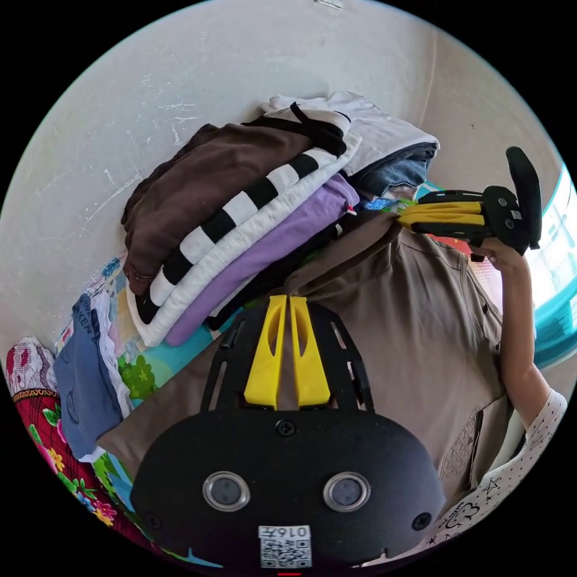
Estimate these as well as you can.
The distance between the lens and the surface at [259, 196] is 19.6 centimeters.
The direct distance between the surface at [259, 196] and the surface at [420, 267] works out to 31.6 centimeters.
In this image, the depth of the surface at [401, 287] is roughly 25.7 centimeters.
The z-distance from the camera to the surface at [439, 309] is 24.1 centimeters.
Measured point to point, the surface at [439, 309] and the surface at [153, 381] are 54.1 centimeters apart.
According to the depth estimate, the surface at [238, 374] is 6.8 centimeters from the camera.
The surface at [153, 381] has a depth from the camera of 21.9 centimeters.
